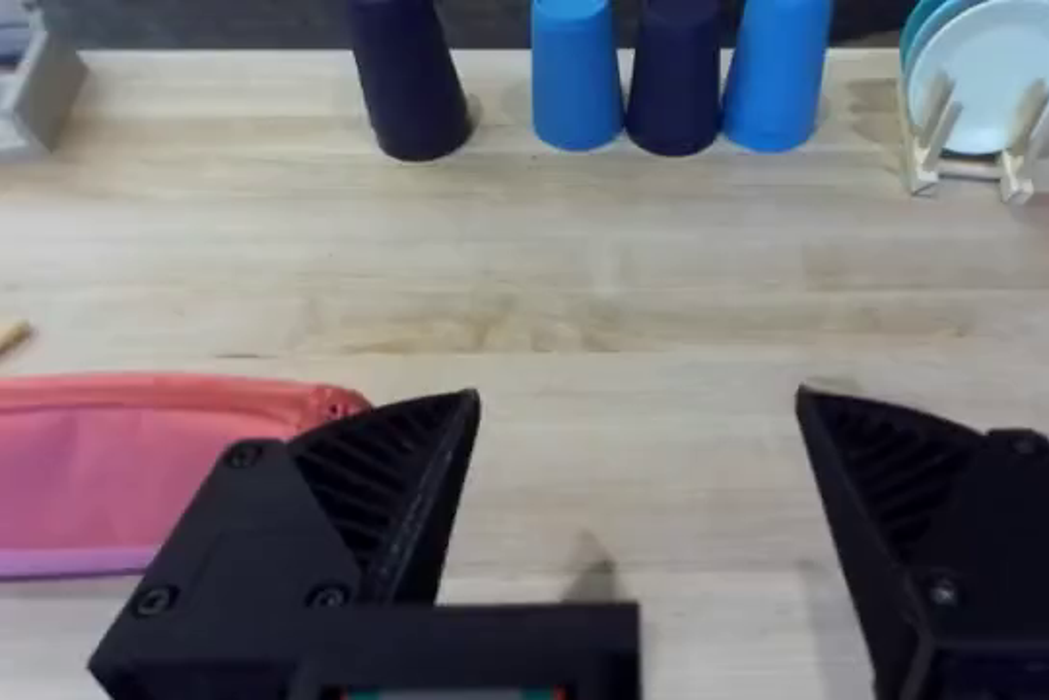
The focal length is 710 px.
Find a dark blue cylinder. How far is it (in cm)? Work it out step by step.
Location: (410, 80)
Endpoints: (361, 86), (454, 64)
Span in pixels = sqrt((454 - 361)^2 + (86 - 64)^2) = 96 px
Real span: about 6.6 cm
Distance = focal length * real span / span in pixels = 710 * 6.6 / 96 = 48.8 cm
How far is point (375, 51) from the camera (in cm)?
47.5
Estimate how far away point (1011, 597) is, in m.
0.10
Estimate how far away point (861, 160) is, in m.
0.55
